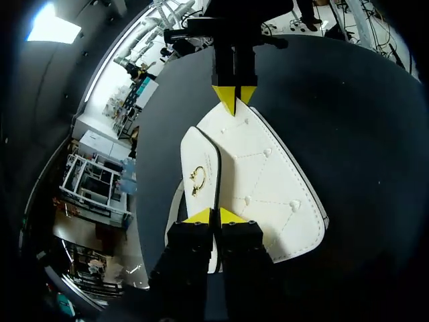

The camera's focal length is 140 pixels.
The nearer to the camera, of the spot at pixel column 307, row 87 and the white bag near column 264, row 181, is the white bag near column 264, row 181.
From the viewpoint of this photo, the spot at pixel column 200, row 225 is 8.5 cm away.
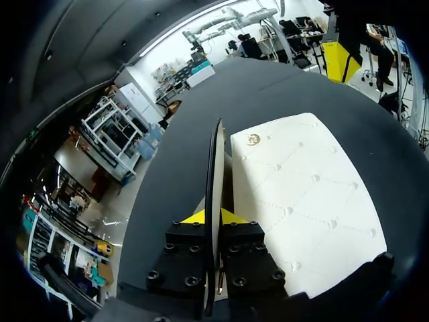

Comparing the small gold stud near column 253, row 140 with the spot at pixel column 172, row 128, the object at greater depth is the spot at pixel column 172, row 128.
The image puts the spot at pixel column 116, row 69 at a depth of 404.5 cm.
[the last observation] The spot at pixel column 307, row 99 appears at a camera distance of 26.5 cm.
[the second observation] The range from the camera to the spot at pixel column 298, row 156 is 12.8 cm.
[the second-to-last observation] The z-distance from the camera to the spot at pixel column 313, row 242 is 6.4 cm.
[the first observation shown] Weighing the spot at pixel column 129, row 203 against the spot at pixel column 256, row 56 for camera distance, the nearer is the spot at pixel column 256, row 56.
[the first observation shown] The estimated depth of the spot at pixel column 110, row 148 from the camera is 396.0 cm.
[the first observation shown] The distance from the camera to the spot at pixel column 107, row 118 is 449.4 cm.
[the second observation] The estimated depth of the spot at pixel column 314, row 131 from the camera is 13.5 cm.
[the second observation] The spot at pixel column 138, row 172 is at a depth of 316.6 cm.
